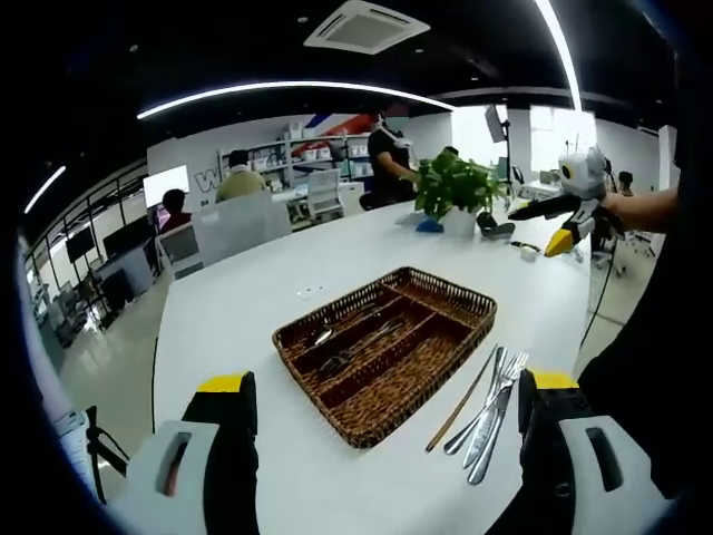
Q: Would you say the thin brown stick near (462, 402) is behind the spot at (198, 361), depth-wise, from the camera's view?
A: No
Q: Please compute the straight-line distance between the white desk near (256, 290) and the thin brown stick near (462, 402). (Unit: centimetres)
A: 60.9
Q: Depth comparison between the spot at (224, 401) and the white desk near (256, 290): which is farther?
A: white desk near (256, 290)
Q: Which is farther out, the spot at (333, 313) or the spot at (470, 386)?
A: spot at (333, 313)
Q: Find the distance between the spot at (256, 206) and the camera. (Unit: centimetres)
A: 105.7
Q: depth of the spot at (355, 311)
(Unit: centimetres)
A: 49.7
